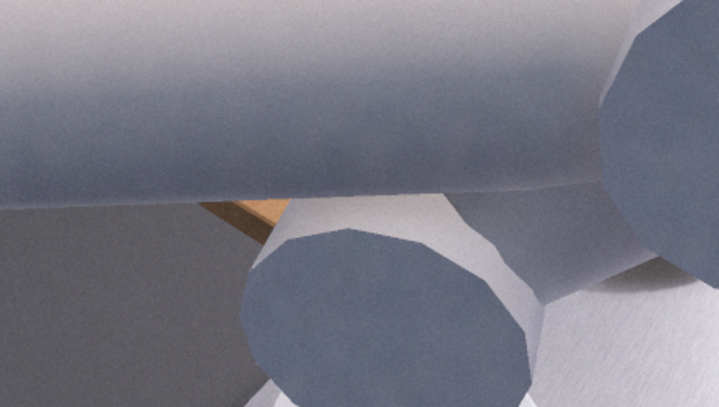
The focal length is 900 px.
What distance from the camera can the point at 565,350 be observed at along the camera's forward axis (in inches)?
20.24

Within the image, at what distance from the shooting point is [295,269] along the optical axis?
0.985ft

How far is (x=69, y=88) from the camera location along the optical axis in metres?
0.263

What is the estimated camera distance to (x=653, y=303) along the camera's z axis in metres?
0.545

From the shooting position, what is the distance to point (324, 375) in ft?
1.076

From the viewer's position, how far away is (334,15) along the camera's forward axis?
0.250 metres

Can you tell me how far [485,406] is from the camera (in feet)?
1.028

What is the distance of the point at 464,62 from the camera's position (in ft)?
0.800
